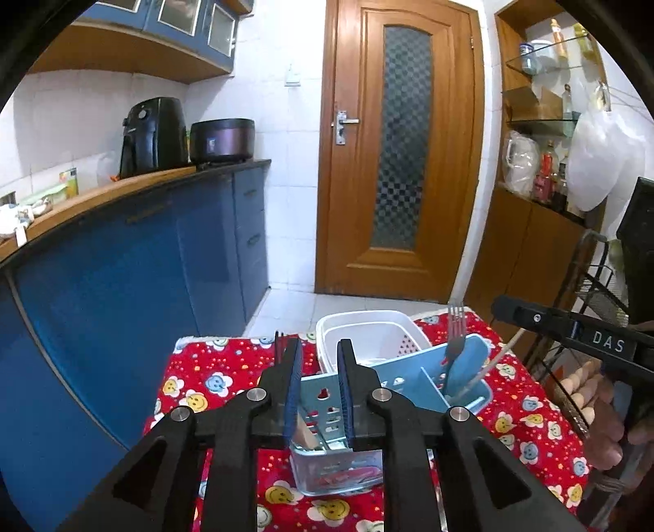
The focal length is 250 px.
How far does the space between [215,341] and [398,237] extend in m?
1.20

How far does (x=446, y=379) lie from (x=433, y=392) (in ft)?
0.15

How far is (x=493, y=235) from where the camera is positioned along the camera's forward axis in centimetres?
103.4

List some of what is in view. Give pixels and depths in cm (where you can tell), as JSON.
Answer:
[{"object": "light blue utensil caddy", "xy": [470, 370], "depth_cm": 21.6}, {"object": "metal fork", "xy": [455, 332]}, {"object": "clear glass container", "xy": [339, 471]}, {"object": "white basket", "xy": [368, 327], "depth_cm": 34.2}, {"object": "wooden door", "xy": [401, 164], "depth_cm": 115.3}, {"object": "pale thin handle", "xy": [503, 350]}]

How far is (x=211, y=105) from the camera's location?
1.06 meters

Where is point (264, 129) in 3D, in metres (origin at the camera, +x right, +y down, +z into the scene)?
(-0.301, -0.792, 1.133)

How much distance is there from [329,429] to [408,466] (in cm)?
19.5

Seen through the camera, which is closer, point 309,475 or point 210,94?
point 309,475

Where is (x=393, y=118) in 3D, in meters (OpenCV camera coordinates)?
(0.357, -0.810, 1.037)

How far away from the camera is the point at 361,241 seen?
136.8 cm

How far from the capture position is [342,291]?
153.5cm

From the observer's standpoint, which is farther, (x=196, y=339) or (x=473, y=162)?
(x=473, y=162)

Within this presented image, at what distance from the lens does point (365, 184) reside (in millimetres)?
1218

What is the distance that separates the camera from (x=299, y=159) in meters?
1.21

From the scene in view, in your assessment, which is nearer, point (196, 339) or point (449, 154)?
point (196, 339)

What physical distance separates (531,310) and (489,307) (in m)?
1.15

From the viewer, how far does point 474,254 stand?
1297 millimetres

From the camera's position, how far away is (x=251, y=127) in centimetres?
96.1
